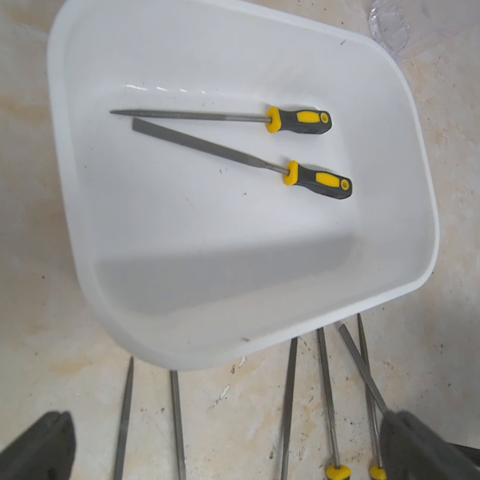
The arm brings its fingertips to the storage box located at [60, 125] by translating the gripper 5.4 cm left, 6.5 cm up and 5.9 cm forward.
